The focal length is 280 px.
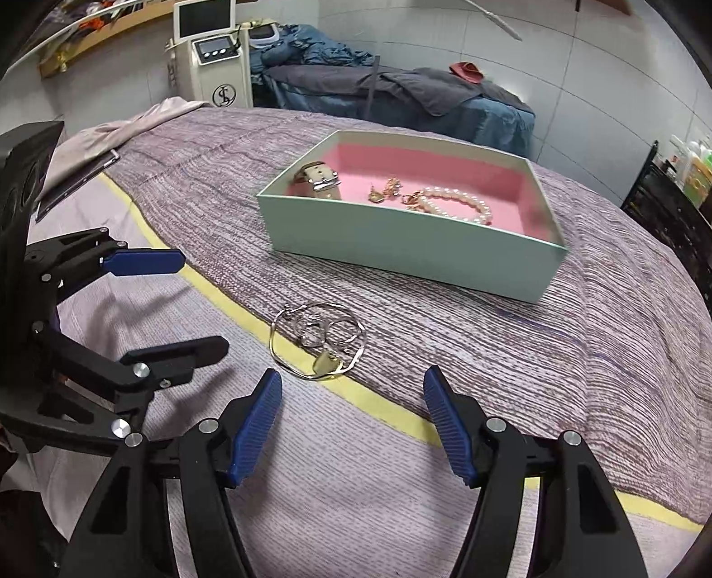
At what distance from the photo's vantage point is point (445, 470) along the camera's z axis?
0.097m

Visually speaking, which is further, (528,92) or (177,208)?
(528,92)

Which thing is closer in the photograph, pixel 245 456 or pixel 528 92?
pixel 245 456

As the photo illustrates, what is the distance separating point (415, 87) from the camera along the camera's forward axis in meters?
0.666

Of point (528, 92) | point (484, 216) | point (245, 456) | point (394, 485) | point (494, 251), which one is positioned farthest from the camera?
point (528, 92)

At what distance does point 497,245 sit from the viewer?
0.455 ft

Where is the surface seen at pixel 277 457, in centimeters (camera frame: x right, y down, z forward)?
(-3.5, 7.4, 10.3)

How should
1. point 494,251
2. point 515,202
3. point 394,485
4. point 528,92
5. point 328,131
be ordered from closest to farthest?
point 394,485 < point 494,251 < point 515,202 < point 328,131 < point 528,92

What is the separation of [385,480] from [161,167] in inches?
18.43

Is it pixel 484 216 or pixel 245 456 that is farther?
pixel 484 216

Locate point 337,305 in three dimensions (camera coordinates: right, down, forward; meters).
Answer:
(-0.011, 0.010, 0.165)

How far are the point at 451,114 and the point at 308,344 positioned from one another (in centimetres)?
82.1

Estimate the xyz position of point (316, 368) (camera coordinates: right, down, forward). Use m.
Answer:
(-0.020, 0.041, 0.138)

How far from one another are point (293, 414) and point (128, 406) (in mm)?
75

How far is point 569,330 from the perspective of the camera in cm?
14.0

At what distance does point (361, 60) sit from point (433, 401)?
6.315 feet

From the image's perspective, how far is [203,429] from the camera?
67 mm

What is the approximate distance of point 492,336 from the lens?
0.146 m

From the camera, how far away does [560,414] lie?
10.6cm

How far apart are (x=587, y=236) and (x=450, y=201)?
15.3cm

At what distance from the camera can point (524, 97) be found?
886 mm

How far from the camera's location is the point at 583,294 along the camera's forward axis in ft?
0.522
